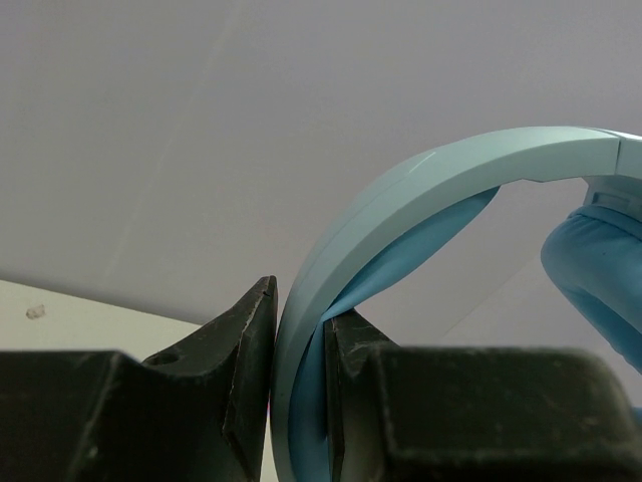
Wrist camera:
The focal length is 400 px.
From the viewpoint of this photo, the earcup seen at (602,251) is 129 mm away.
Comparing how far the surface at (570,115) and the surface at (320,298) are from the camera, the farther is the surface at (570,115).
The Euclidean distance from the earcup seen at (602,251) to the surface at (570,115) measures 711 mm.
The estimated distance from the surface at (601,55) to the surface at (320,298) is 770 mm.
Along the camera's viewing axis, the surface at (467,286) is 938 mm out.
